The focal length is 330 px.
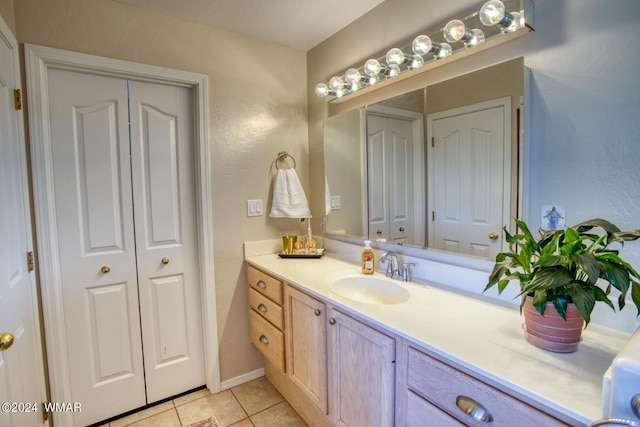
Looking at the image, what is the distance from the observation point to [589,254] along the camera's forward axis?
785 mm

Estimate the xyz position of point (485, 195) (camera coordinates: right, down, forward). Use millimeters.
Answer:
(687, -75, 1371)

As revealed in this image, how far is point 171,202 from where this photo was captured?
1993mm

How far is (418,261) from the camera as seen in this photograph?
64.6 inches

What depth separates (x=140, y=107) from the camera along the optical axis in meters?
1.89

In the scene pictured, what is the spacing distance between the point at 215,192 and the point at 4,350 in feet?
3.96

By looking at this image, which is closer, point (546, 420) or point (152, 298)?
point (546, 420)

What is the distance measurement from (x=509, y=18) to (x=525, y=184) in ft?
2.02

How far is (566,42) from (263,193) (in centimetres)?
172

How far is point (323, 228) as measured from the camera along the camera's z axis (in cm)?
235

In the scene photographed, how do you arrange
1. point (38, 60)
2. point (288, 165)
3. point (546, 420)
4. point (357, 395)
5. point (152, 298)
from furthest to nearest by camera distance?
point (288, 165)
point (152, 298)
point (38, 60)
point (357, 395)
point (546, 420)

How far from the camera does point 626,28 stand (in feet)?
3.29

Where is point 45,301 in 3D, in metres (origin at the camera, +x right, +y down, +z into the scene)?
(-1.36, 0.44, 1.64)

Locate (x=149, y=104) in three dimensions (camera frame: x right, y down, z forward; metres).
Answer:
(-0.99, -0.63, 1.91)

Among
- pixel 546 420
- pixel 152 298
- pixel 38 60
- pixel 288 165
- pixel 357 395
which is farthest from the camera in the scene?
pixel 288 165

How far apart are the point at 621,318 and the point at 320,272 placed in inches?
48.0

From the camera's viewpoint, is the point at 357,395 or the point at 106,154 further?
the point at 106,154

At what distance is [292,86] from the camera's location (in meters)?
2.36

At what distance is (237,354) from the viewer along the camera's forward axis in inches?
86.8

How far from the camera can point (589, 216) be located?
3.59 ft

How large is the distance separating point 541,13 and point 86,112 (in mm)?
2113

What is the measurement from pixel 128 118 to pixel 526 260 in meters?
2.01
